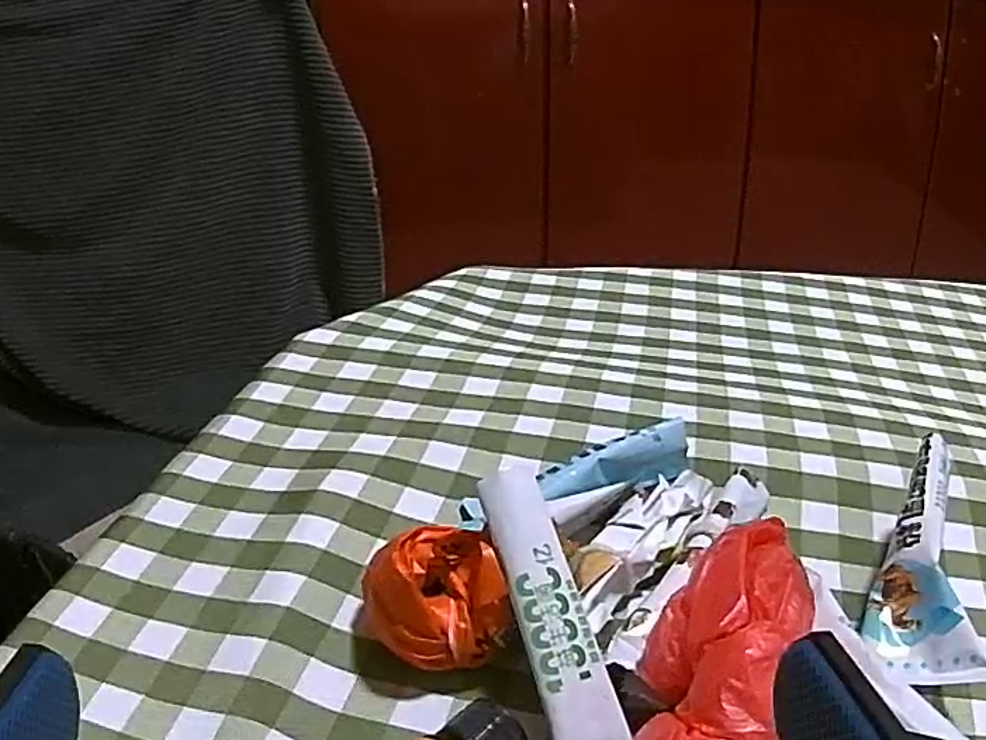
Starting at the long white-green wrapper and applying the offset to the blue-white packet at 919,581 twice, on which side of the blue-white packet at 919,581 do you land, left or right? Return JSON.
Answer:
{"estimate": "right"}
If this photo were cropped to just its left half, would most of the blue-white packet at 919,581 survive the crop? Return JSON.
Answer:
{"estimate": "no"}
